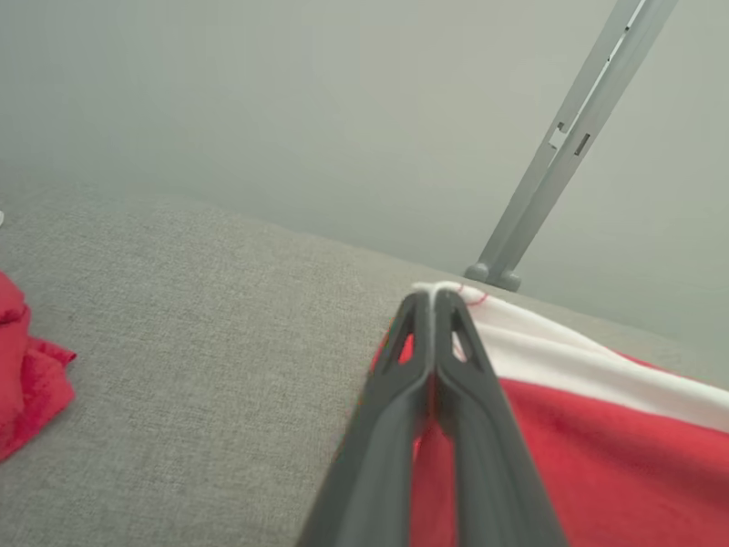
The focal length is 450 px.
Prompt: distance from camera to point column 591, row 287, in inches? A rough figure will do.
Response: 31

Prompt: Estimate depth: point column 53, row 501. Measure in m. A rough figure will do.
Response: 0.18

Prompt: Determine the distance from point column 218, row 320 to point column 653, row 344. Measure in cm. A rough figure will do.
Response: 45

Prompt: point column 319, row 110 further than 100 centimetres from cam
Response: nope

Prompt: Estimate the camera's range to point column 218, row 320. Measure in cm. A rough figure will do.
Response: 28

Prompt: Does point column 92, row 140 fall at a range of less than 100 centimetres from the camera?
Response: yep

